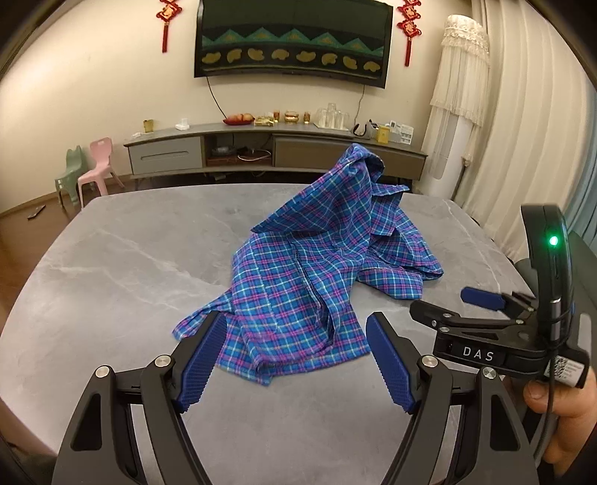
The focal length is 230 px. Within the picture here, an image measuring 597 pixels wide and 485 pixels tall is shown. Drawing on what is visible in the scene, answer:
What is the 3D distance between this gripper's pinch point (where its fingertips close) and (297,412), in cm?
14.4

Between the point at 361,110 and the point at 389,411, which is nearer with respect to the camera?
the point at 389,411

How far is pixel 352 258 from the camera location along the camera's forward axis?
0.314 metres

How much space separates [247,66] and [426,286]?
1.693 metres

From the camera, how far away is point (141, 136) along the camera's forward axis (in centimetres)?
137.1

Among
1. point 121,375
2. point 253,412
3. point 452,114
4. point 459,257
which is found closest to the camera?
point 121,375

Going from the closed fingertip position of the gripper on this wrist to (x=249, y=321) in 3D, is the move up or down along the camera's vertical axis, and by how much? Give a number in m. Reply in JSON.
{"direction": "down", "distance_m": 0.043}

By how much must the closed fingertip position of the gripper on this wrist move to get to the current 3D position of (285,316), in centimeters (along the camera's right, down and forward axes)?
(-1.1, 4.2, 14.3)

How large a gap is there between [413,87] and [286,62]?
1.059m

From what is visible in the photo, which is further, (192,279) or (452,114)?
(452,114)

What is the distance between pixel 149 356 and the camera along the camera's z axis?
0.220 metres

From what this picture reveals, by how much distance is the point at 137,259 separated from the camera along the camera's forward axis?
343 mm

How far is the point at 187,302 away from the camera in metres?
0.290

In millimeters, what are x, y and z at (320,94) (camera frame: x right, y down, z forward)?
(197, -1220, 1424)

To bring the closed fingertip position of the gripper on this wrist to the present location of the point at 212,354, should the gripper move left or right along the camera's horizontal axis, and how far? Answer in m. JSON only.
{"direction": "left", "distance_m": 0.038}

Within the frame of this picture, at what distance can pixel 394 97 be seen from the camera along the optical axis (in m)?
1.403

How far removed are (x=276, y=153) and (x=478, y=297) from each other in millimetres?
1499

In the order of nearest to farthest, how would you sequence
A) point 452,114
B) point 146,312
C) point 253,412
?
point 253,412, point 146,312, point 452,114

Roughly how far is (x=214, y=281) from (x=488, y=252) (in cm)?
65.7

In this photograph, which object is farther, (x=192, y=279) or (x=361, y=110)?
(x=361, y=110)

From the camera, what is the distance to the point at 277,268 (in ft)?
1.020

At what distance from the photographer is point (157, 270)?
32.9 centimetres

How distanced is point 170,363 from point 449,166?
2005mm

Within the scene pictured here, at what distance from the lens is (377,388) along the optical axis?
0.217 m

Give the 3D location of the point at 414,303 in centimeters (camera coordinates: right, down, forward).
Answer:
(9.7, 3.9, 16.3)

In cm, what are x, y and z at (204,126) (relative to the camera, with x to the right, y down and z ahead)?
(-68.1, -97.0, 143.6)

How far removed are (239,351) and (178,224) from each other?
313mm
